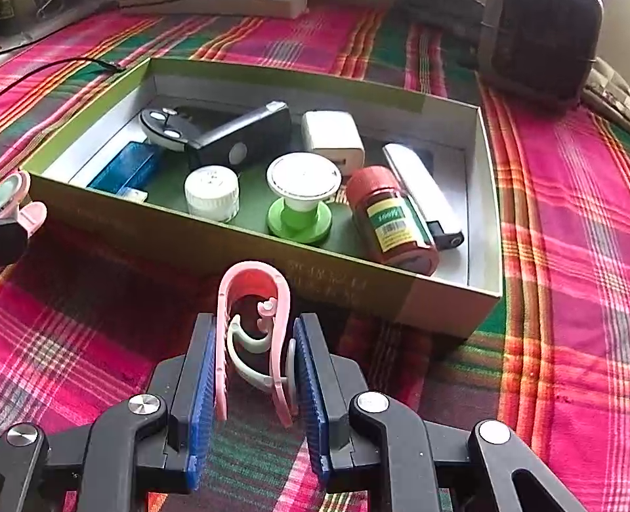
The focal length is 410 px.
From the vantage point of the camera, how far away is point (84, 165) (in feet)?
0.736

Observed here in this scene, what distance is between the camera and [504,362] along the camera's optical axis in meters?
0.167

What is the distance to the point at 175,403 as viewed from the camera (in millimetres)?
79

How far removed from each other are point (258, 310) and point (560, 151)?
0.302 m

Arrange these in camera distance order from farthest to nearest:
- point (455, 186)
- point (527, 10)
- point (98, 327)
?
point (527, 10) → point (455, 186) → point (98, 327)

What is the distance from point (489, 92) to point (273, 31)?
0.235m

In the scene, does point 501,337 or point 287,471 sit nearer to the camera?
point 287,471

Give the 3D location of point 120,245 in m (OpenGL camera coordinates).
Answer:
(-0.098, 0.005, -0.188)

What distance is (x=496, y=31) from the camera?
30.5 cm

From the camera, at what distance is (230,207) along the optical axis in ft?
0.650

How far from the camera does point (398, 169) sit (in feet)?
0.738

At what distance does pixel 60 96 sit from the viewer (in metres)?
0.287

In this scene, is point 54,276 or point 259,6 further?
point 259,6

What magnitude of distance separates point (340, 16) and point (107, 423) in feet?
1.666

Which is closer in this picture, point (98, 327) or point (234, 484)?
point (234, 484)

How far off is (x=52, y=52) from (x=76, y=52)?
40 millimetres

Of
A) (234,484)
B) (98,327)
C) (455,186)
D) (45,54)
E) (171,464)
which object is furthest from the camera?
(45,54)

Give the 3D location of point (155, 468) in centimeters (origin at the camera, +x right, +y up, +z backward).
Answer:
(-2.8, -4.1, -6.4)

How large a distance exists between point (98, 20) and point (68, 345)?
1.624 ft

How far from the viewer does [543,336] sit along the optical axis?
17.6 cm

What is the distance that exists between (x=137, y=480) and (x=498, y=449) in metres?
0.069

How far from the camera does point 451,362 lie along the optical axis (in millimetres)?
167

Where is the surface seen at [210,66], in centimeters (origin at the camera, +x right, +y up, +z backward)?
(-7.2, 13.5, -25.8)
